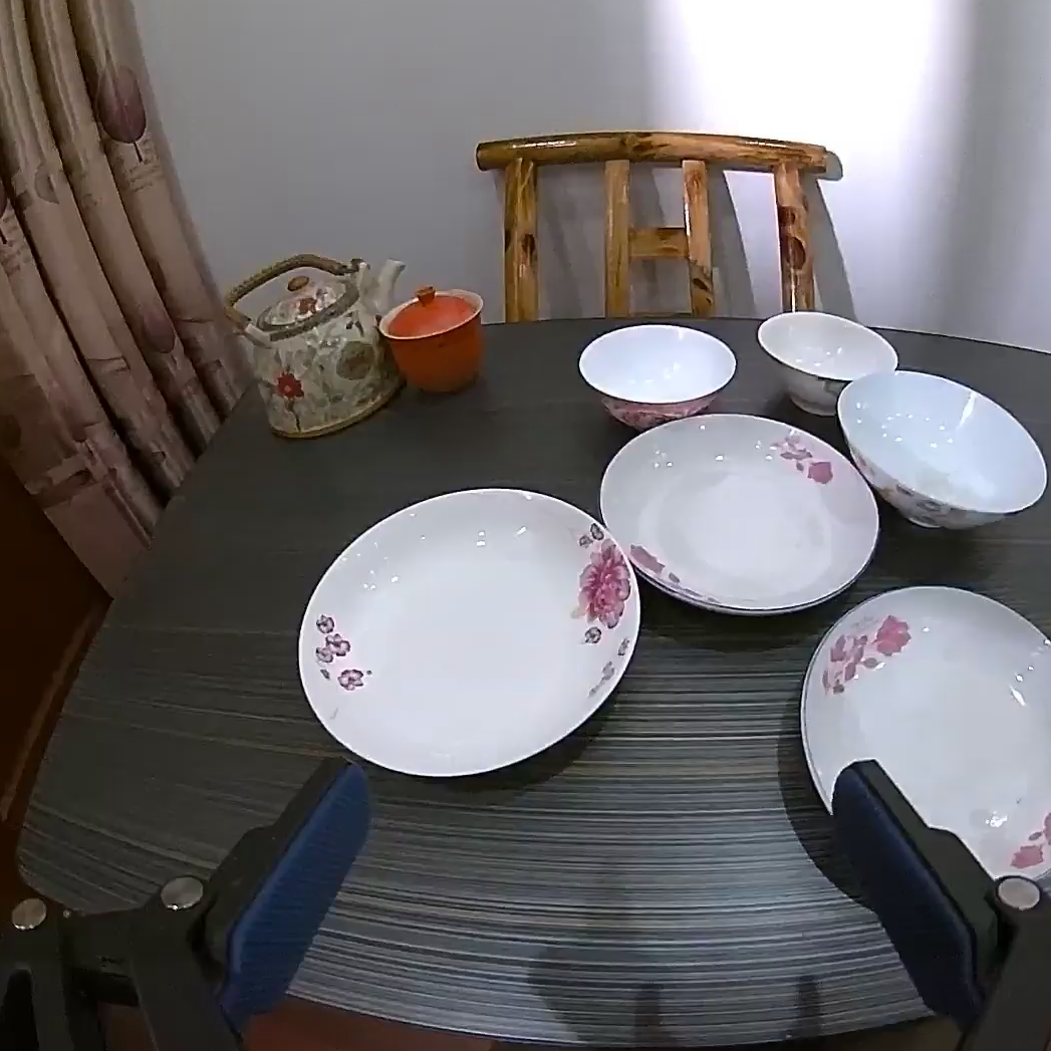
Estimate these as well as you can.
- A vertical line starts at the photo's centre and slides sideways. To cross the small pale bowl located at (818,351) before reaching a side edge, which way should it slide, left or right?
= right
- Would someone be mistaken to describe the large plate located at (472,627) as smaller than the orange cup?
= yes
- False or true: the large plate located at (472,627) is not smaller than the orange cup in real life?
= true
